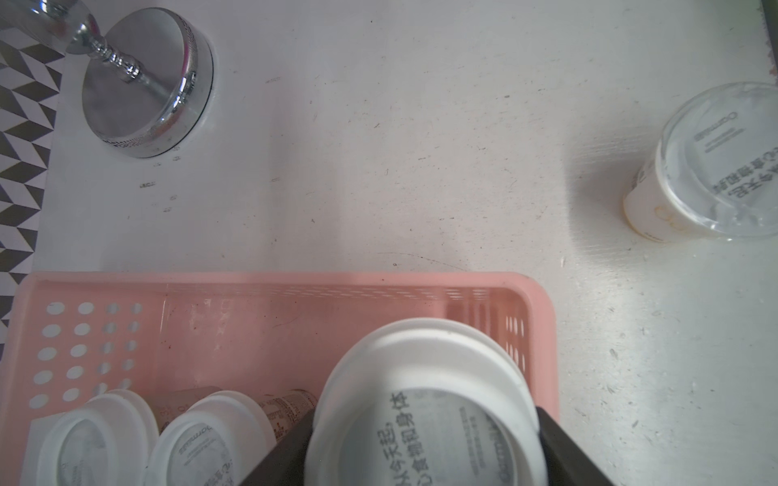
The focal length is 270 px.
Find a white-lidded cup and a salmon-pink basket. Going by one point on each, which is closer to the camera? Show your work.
White-lidded cup: pixel (425, 416), depth: about 7.4 cm
Salmon-pink basket: pixel (257, 335), depth: about 23.6 cm
Compare the depths: 7.4 < 23.6
Answer: white-lidded cup
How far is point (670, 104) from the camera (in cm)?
19.0
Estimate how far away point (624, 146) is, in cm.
19.3
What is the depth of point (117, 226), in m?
0.291
